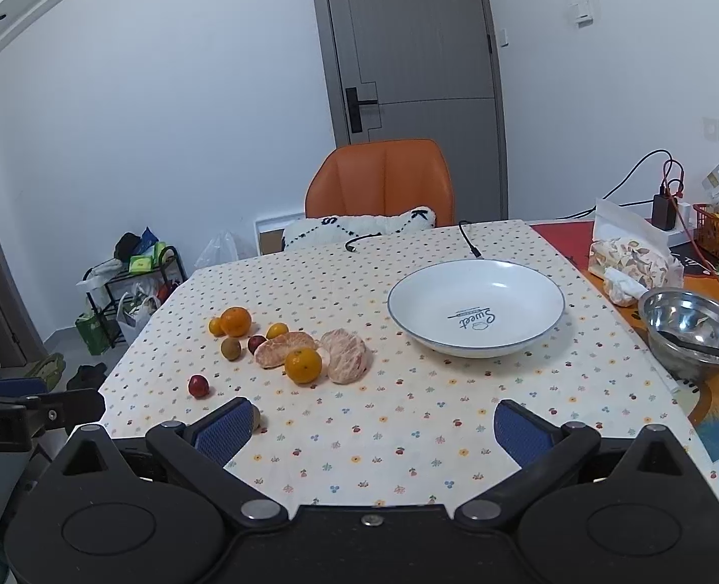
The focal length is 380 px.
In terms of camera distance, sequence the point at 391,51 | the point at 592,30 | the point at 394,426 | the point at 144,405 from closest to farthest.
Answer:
the point at 394,426, the point at 144,405, the point at 592,30, the point at 391,51

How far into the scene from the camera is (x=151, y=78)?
158.0 cm

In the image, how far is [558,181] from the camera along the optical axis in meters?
1.366

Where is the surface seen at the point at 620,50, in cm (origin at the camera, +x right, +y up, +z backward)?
(76.1, 73.7, -73.6)

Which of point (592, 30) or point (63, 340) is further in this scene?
point (63, 340)

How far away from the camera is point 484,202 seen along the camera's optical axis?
198.6cm

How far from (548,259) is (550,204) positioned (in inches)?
43.30

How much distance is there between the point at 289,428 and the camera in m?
0.333

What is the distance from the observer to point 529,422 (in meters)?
0.104

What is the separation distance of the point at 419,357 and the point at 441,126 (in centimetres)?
171.4

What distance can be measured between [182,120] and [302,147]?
688 millimetres

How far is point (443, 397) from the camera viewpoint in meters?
0.340

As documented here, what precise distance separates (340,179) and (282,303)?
723 mm

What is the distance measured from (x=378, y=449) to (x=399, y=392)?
0.239 ft

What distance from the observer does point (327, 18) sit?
4.971 ft

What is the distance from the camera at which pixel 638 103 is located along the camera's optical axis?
2.462 ft

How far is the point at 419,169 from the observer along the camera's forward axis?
3.538ft

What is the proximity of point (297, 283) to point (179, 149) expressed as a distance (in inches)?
64.56

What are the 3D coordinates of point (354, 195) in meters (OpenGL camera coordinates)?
(-0.017, 0.310, -1.188)

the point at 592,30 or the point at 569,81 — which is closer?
the point at 592,30

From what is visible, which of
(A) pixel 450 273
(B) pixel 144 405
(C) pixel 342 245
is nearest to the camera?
(B) pixel 144 405

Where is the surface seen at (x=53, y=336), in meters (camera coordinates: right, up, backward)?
(-2.394, -0.304, -2.190)

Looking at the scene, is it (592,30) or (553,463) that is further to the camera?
(592,30)
